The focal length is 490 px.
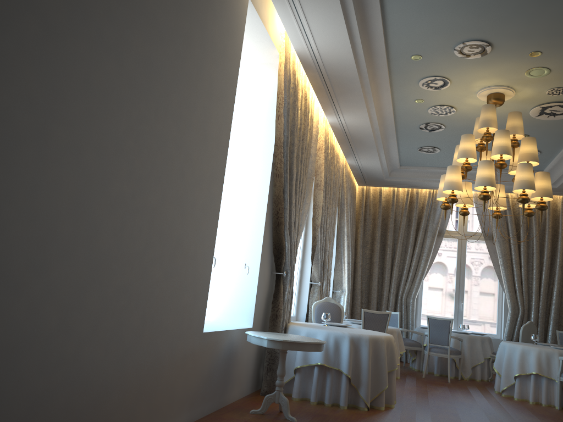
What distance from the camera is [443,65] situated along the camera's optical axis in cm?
630

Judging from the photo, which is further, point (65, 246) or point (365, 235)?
point (365, 235)

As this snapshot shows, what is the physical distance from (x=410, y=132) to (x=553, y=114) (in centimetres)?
229

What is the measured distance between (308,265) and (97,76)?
6179 millimetres

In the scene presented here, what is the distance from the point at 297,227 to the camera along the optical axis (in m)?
6.52

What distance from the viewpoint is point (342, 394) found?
5.50 m

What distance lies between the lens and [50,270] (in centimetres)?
249

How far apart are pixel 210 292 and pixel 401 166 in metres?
6.50

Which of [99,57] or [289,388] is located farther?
[289,388]

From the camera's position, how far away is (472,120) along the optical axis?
313 inches

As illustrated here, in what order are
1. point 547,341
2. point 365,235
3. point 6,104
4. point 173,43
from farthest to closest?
point 365,235
point 547,341
point 173,43
point 6,104

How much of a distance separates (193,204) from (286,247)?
2.31 metres

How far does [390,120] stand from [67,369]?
676 centimetres

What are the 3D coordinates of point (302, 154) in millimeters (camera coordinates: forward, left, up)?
(6703, -283, 775)

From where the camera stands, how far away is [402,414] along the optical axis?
5.55 m

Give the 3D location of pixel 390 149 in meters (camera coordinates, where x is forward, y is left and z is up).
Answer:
(9.72, -2.18, 1.22)

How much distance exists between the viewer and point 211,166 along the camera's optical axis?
4.29 meters

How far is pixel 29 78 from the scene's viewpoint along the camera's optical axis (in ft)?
7.50

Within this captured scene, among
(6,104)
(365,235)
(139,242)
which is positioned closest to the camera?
(6,104)

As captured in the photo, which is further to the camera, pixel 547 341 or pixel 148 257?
pixel 547 341

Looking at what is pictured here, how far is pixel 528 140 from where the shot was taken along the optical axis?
640cm

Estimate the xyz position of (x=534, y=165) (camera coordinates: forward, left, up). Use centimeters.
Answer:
(649, -336, 61)

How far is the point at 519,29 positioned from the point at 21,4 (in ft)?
16.5
